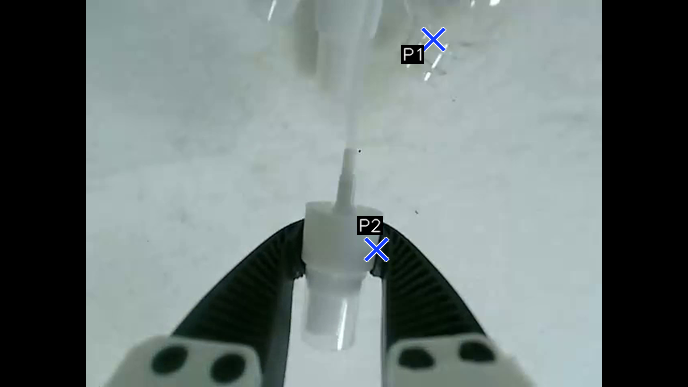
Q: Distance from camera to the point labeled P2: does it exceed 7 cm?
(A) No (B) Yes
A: B
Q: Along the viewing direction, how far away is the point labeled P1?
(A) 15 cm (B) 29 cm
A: A
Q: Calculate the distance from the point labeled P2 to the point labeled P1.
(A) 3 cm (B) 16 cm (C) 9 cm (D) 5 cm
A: C
